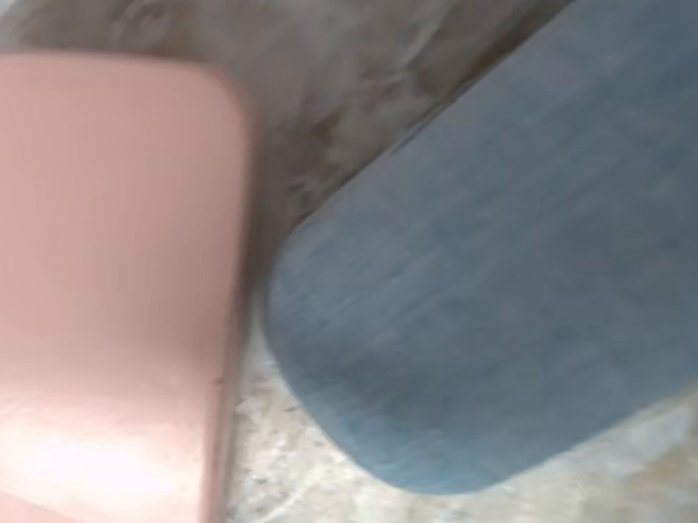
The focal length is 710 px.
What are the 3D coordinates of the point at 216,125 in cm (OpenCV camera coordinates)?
(-2.6, -2.5, 13.8)

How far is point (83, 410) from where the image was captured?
5.72 inches

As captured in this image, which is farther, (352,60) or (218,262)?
(352,60)

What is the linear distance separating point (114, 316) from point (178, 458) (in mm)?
31

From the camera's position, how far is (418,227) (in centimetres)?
13.4

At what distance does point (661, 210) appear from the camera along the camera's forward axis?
13.2cm

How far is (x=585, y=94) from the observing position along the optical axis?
5.10 inches

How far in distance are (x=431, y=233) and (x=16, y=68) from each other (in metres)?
0.087

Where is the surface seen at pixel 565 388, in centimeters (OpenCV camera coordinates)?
(3.5, 2.1, 13.9)

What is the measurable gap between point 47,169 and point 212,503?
0.075 metres

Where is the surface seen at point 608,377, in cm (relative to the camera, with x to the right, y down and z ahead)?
(4.2, 1.9, 13.9)

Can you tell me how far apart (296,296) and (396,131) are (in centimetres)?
4.7

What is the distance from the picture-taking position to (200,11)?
163 mm

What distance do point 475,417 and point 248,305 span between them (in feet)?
0.190

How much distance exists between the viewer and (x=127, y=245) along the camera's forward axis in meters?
0.141

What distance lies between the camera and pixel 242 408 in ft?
0.578

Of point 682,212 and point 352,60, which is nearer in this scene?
point 682,212

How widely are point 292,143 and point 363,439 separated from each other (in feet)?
0.210

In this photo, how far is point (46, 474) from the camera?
14.7 cm

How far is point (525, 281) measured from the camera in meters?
0.134
